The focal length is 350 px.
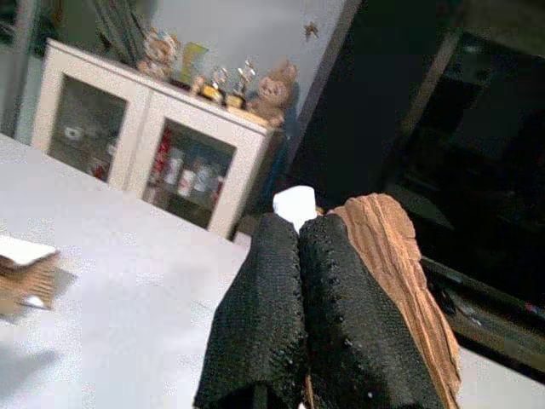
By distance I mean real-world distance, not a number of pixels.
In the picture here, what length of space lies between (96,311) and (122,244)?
0.13 meters

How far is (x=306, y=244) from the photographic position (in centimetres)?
8.5

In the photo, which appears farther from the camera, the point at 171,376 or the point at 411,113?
the point at 411,113

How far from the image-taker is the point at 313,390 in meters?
0.06

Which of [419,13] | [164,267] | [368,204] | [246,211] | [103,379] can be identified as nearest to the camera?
[368,204]

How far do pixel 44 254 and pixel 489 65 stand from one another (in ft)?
3.64

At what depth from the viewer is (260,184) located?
3.628 ft

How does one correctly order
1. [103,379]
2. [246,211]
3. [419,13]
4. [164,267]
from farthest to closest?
[246,211] → [419,13] → [164,267] → [103,379]

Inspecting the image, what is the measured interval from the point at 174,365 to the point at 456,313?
2.944 feet

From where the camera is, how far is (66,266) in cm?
35.5

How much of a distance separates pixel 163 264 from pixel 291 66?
3.077ft

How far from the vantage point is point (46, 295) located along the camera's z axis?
30.6cm

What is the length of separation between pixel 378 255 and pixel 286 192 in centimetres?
4.2

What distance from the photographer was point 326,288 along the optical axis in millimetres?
66

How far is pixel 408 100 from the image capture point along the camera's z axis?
2.838 feet

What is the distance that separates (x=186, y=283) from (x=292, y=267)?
0.37 metres

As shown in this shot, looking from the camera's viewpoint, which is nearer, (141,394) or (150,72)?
(141,394)

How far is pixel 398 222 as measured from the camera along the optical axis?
0.14m

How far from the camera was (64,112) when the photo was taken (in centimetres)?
105.0

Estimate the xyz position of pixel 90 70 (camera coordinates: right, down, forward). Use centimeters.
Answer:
(-52.3, -38.0, 98.2)

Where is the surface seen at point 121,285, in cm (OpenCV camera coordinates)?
(-16.0, 8.9, 36.3)

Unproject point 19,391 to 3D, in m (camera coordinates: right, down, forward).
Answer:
(-0.167, 0.125, 0.227)

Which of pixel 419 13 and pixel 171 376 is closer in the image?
pixel 171 376
